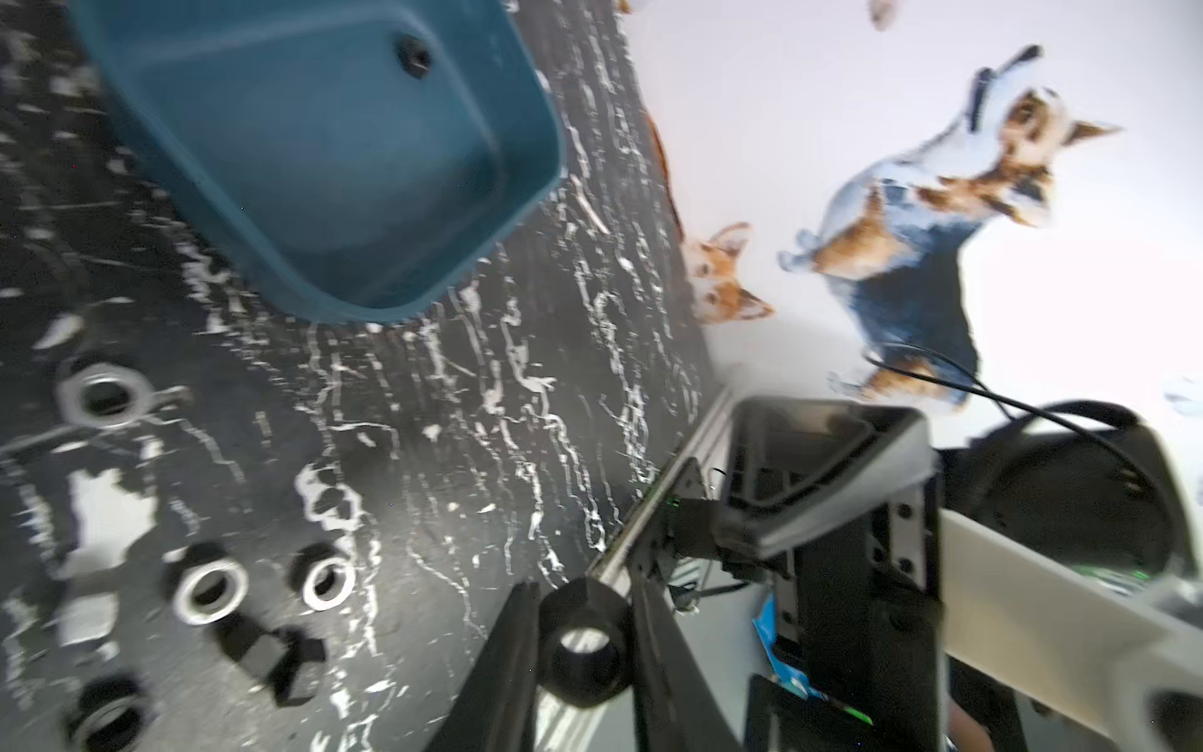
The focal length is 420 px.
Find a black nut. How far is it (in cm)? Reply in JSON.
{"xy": [248, 643], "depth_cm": 18.1}
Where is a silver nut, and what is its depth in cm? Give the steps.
Pixel: (106, 398)
Endpoints: (105, 363), (105, 428)
Span in pixels = 428 − 363 = 65 px
Physical span ≈ 2.5 cm
Distance from the camera = focal length × physical span ÷ span in pixels = 420 × 2.5 ÷ 65 = 16.2 cm
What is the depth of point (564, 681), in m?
0.094
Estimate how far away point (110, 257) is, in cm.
17.7
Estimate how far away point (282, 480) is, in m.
0.215
